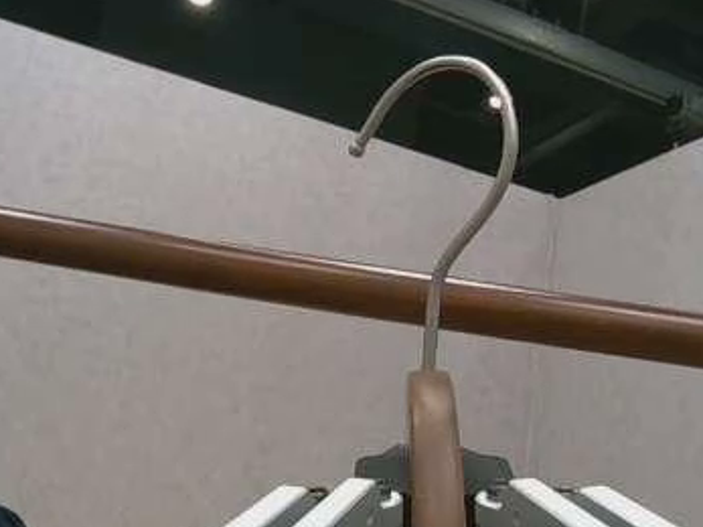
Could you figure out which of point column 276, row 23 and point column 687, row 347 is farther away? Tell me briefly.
Point column 276, row 23, it's more distant.
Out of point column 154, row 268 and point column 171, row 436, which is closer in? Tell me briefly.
Point column 154, row 268 sits closer.
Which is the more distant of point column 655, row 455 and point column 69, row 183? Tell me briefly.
Point column 69, row 183, it's more distant.
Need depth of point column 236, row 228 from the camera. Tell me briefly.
Point column 236, row 228 sits about 2.07 m away.
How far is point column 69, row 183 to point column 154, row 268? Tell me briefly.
Close to 1.72 m.
